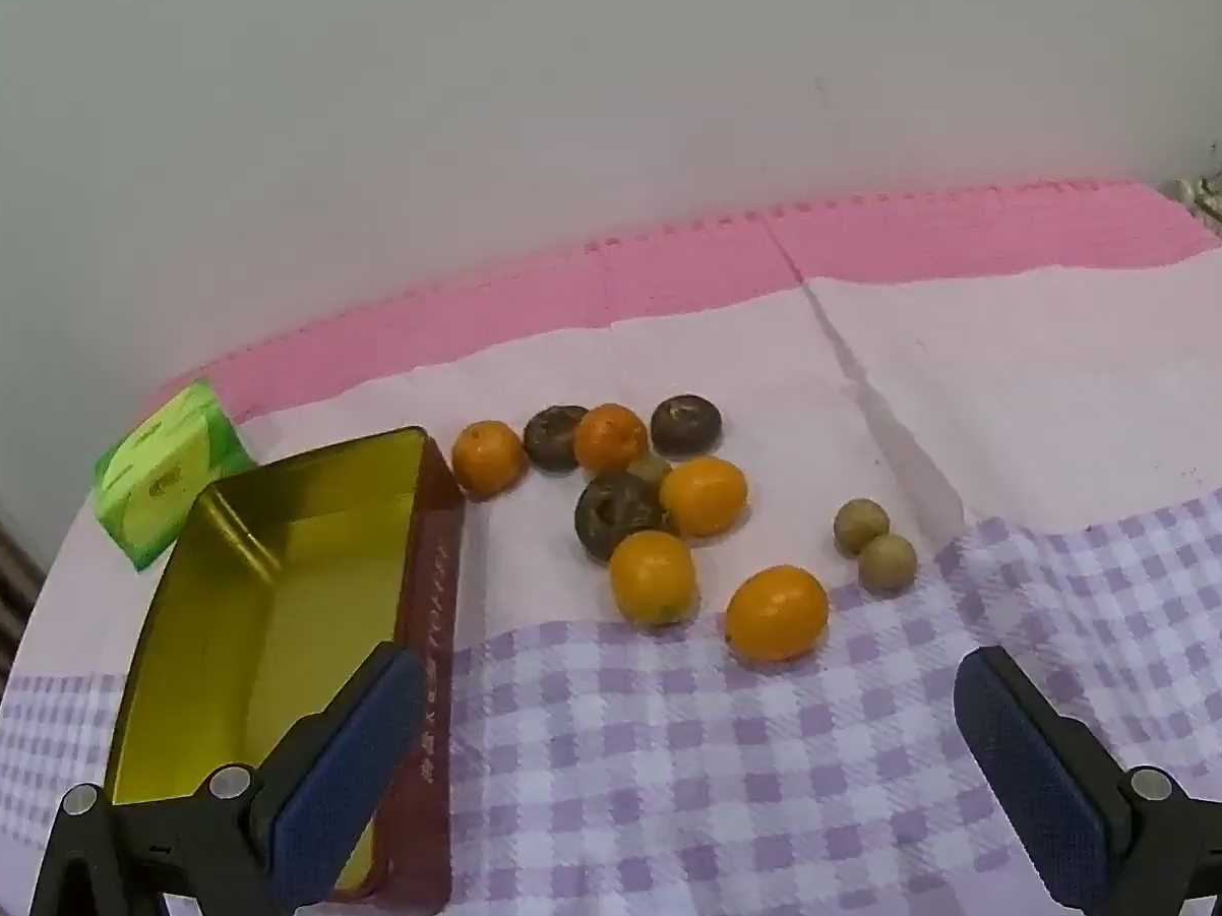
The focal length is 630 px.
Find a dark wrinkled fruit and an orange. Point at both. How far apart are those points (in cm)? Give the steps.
Dark wrinkled fruit: at (683, 425), depth ≈ 32.9 cm
Orange: at (779, 609), depth ≈ 23.1 cm
Gap across the image ≈ 8.4 cm
Depth gap = 32.9 − 23.1 = 9.8 cm
Total distance = √(gap across the image² + depth gap²) = √(8.4² + 9.8²) = 12.9 cm
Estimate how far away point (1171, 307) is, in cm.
38.9
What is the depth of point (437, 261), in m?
0.533
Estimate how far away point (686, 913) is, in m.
0.174
